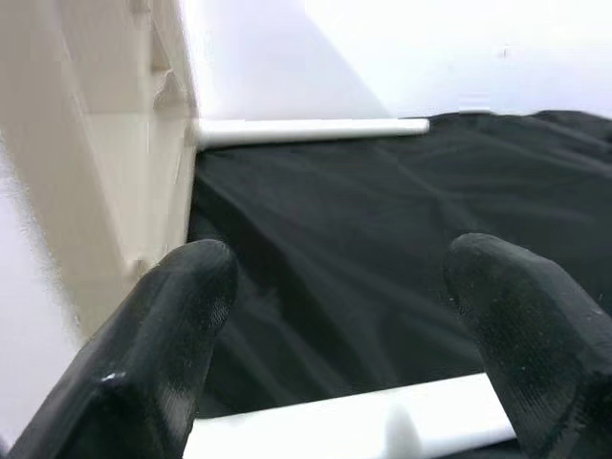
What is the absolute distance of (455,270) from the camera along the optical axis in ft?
0.317

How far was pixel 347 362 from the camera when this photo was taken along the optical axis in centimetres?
27.5

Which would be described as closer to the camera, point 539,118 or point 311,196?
point 311,196

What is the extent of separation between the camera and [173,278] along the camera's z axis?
72 mm

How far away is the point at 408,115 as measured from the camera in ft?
2.184

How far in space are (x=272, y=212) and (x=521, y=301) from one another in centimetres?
40.7

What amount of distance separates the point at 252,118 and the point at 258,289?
34.6 centimetres

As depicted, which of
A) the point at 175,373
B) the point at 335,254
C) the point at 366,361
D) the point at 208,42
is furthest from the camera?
the point at 208,42

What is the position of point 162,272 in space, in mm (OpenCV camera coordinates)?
(-28, 8, 74)

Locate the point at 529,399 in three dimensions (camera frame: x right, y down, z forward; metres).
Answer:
(0.038, 0.029, 0.068)

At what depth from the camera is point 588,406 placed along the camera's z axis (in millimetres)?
56

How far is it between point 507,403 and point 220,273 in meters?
0.063

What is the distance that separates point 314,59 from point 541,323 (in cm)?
59.8

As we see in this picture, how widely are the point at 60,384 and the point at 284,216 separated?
0.404 metres

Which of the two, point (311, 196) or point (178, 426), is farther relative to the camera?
point (311, 196)

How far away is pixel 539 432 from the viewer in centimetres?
6.6

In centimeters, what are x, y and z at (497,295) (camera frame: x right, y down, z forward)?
(3.7, 1.3, 7.7)

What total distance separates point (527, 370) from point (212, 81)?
594mm

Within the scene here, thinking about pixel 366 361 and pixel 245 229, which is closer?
pixel 366 361

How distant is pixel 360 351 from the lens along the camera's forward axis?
28.5 centimetres

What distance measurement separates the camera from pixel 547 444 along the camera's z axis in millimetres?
65

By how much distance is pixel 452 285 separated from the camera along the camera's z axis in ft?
0.323

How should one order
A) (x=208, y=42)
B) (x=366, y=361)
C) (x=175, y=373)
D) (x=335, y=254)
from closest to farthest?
(x=175, y=373) → (x=366, y=361) → (x=335, y=254) → (x=208, y=42)
